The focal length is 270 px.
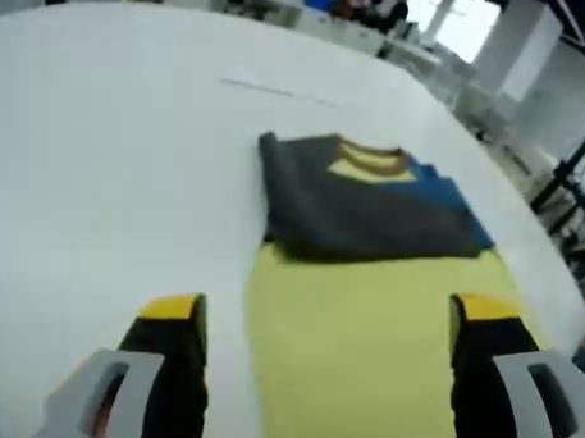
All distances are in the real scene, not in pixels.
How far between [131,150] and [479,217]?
51.5 cm

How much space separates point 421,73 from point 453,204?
199.8cm

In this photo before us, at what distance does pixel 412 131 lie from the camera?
523mm

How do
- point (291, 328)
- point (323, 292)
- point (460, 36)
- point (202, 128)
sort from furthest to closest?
point (460, 36) > point (202, 128) > point (323, 292) > point (291, 328)

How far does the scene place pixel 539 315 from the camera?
26.4 centimetres

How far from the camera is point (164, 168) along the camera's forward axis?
0.824 ft

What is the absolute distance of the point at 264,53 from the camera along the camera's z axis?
561mm

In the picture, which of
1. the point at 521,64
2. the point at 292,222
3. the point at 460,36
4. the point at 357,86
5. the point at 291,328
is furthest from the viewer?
the point at 460,36

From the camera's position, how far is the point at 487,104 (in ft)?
8.292

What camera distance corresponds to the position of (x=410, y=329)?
0.709 feet

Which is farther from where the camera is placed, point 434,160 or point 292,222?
point 434,160

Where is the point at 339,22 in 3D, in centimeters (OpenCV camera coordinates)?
(35.6, -163.1, 181.6)

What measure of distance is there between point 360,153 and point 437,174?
0.483 ft

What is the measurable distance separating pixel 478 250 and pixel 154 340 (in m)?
0.385

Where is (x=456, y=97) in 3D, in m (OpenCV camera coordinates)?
(1.472, -1.069, 1.954)

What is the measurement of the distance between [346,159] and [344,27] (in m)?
2.167

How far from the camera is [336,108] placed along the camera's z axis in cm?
46.7

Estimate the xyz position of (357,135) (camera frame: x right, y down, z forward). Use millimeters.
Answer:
(107, -138, 423)

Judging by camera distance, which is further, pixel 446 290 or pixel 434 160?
pixel 434 160

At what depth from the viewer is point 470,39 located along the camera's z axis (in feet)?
12.665

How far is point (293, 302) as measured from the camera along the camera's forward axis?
8.16 inches

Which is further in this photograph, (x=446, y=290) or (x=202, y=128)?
(x=202, y=128)

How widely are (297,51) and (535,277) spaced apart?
0.775 metres
